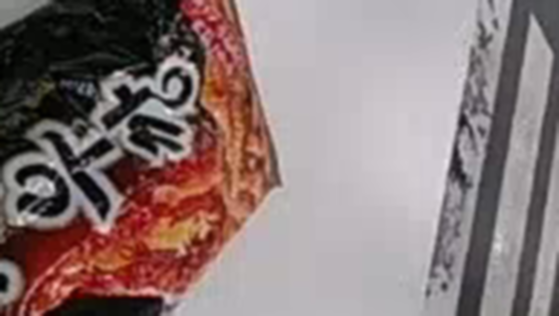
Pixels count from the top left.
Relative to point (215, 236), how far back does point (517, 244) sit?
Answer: 307.2 centimeters
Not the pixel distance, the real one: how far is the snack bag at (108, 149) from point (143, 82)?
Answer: 3.0 centimeters
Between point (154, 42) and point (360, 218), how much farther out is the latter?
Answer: 25.5 centimeters
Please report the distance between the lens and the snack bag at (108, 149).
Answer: 24.1 centimeters
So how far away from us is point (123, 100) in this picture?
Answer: 24.6 centimeters
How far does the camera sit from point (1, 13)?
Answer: 27.0 centimeters
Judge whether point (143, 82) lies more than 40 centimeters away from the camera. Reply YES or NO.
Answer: NO
